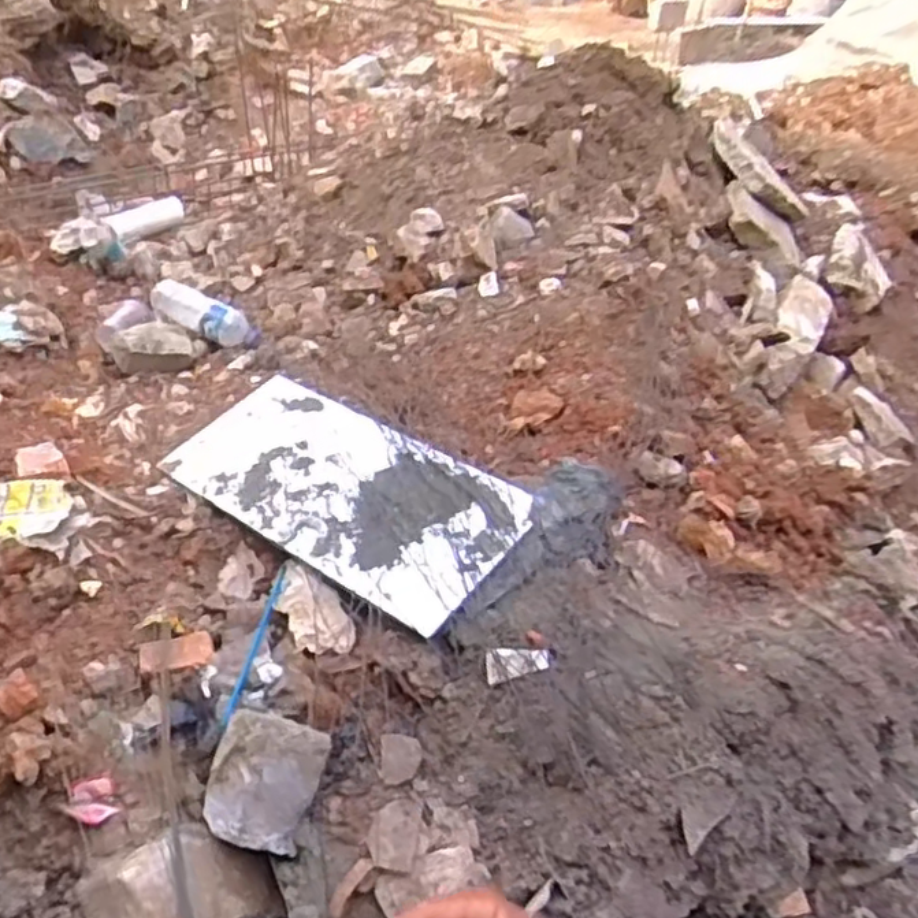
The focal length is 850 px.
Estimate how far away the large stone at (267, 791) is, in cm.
89.9
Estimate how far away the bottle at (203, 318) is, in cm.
156.7
